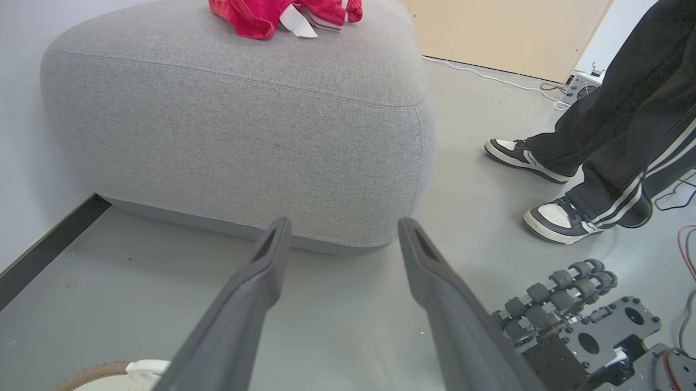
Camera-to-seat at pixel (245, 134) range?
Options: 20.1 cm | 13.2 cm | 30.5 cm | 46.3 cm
30.5 cm
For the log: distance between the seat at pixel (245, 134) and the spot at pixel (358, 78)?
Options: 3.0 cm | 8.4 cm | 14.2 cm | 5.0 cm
14.2 cm
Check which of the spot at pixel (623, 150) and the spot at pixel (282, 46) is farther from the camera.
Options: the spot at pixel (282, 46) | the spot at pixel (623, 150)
the spot at pixel (623, 150)
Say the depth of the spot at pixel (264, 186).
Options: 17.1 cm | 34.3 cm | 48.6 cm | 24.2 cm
34.3 cm
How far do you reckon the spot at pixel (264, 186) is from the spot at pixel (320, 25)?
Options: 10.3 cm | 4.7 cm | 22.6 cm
22.6 cm
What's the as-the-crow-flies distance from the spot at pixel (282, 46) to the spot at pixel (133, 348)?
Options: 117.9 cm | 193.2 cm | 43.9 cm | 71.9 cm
43.9 cm
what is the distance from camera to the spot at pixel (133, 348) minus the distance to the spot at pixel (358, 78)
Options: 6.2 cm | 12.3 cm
6.2 cm
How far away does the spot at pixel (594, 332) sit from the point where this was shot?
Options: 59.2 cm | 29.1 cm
29.1 cm
